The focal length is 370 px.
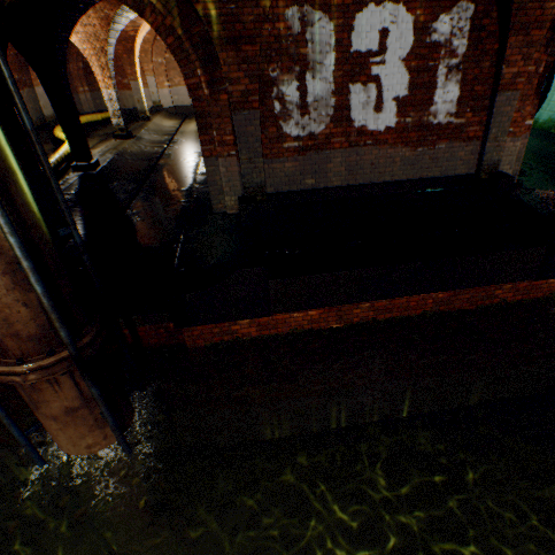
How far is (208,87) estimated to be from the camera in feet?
21.9

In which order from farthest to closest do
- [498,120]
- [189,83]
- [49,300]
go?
[498,120] → [189,83] → [49,300]

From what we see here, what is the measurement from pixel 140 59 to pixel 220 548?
2518 cm

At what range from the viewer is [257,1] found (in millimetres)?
5806

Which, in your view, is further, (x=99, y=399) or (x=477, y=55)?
(x=477, y=55)

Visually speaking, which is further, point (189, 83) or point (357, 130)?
point (357, 130)

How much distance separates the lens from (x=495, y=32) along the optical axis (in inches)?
265

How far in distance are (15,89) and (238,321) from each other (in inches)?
162

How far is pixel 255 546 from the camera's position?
23.0ft

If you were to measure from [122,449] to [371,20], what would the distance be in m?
7.86

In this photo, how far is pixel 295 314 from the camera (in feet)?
21.6

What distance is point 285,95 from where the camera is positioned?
6941 millimetres

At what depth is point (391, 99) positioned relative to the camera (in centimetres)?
712

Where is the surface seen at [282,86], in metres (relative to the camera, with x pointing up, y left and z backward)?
(3.35, -0.12, -6.87)

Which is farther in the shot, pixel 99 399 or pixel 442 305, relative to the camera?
pixel 442 305

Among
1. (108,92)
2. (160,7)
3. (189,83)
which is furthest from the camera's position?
(108,92)

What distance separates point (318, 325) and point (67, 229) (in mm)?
4193

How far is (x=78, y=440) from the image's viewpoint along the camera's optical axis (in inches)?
187

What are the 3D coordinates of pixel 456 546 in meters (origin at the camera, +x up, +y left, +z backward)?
(-5.40, -3.60, -6.69)

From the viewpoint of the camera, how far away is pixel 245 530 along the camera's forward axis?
7.26 m

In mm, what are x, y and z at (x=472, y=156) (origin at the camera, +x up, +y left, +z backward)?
(2542, -4190, -7803)

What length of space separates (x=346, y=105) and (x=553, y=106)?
9.03 m

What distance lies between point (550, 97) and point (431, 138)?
755 cm
